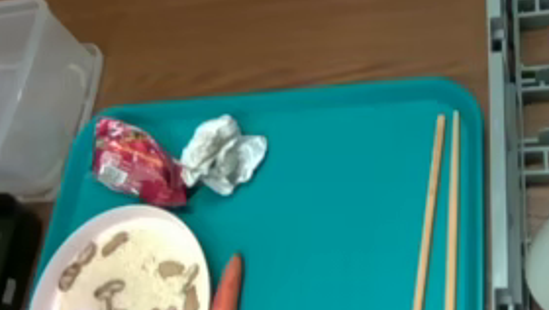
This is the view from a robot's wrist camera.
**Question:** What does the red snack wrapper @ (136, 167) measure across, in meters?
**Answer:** around 0.056 m

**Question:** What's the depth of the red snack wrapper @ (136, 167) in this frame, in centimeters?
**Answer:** around 60.8 cm

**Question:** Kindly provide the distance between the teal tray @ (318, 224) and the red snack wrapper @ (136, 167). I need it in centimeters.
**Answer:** around 19.4 cm

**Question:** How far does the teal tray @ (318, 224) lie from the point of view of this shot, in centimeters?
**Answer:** around 53.3 cm

